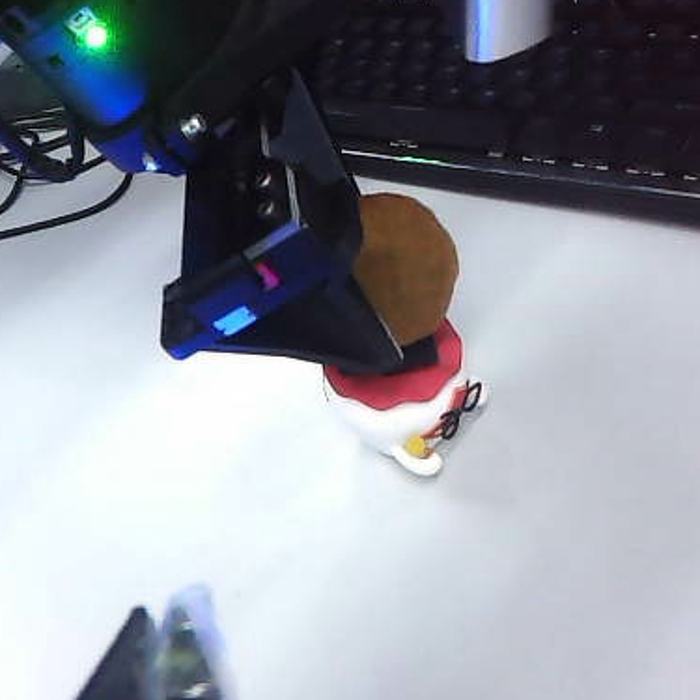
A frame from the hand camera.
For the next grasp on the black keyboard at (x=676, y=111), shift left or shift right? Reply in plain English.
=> For the black keyboard at (x=676, y=111), it's right.
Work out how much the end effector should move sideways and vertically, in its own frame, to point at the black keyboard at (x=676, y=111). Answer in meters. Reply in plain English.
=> You'd move 0.199 m right and 0.051 m down.
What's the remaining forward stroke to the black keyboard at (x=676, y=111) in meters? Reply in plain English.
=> Around 0.308 m forward.
